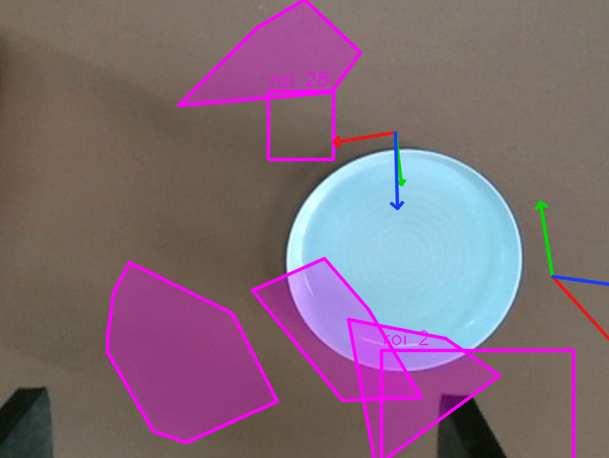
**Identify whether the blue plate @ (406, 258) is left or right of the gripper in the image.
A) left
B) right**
B)

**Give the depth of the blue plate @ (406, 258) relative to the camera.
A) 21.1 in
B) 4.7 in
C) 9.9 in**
A)

